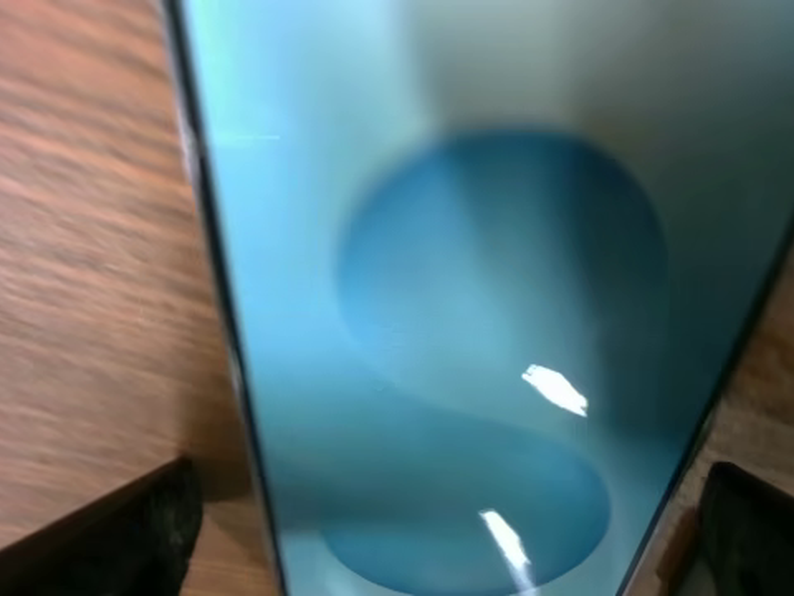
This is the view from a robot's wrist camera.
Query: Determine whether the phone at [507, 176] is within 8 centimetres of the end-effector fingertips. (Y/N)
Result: Y
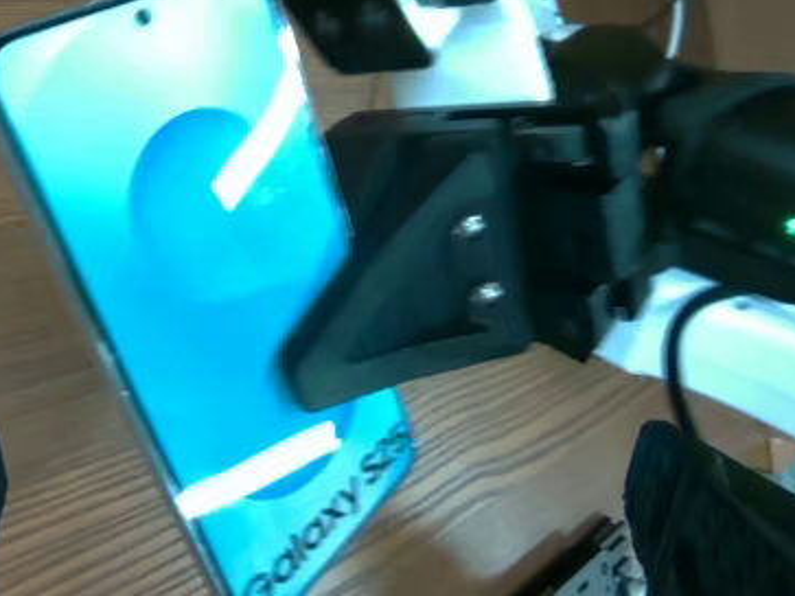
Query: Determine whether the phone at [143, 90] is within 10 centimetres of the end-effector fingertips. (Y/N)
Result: Y
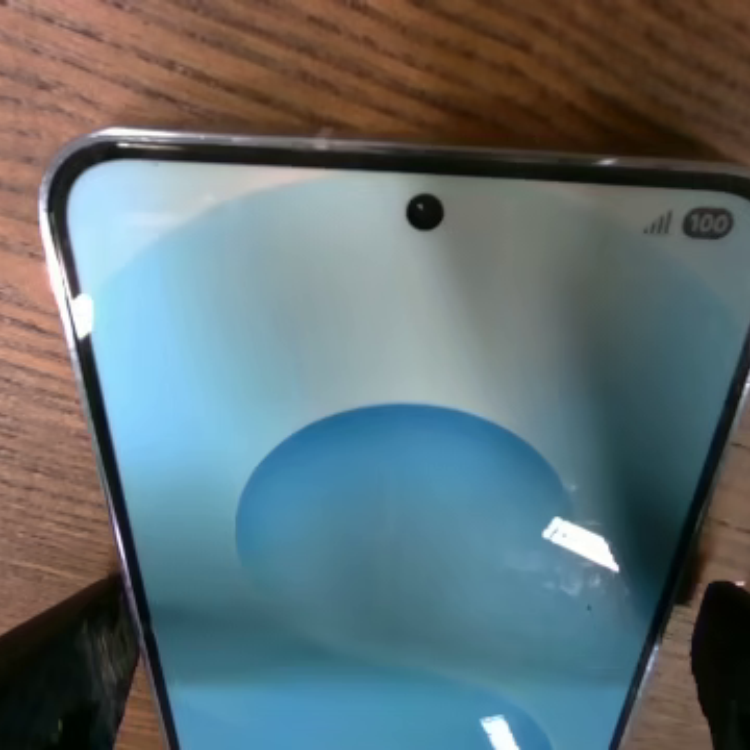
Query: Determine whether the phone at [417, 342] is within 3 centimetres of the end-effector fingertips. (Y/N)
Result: N
